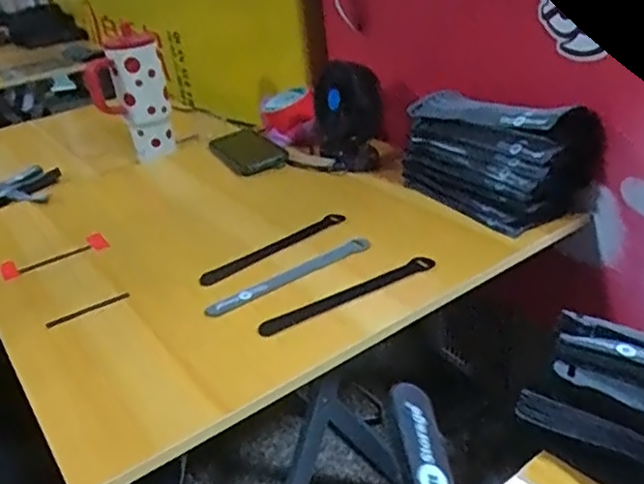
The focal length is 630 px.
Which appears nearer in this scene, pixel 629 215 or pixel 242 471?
pixel 629 215

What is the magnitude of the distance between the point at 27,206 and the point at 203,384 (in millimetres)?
635

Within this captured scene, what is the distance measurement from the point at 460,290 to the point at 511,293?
0.581 m

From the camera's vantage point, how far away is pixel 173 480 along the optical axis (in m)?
0.719

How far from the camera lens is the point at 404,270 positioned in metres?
0.692

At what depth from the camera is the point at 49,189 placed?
1.271 m

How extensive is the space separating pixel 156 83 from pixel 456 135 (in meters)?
0.783

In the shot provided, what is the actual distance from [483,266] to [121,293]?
401 mm

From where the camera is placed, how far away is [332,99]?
1037 mm

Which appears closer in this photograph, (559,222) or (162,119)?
(559,222)

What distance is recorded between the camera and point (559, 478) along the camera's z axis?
1.520ft

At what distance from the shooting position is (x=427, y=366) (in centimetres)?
123.3

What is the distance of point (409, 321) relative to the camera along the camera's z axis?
0.613 m

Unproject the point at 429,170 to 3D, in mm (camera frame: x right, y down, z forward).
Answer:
(154, -101, 896)

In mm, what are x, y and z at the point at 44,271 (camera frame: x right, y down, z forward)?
(-357, 38, 809)

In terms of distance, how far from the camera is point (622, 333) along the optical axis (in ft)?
1.533

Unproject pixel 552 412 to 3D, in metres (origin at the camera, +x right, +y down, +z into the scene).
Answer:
(0.176, 0.130, 0.479)

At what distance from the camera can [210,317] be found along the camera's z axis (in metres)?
0.647

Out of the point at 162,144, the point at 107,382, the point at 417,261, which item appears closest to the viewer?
the point at 107,382

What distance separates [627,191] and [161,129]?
3.084 ft

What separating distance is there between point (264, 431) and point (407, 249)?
633 mm

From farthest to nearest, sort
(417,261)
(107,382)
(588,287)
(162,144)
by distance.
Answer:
1. (162,144)
2. (588,287)
3. (417,261)
4. (107,382)

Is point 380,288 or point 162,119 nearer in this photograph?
point 380,288
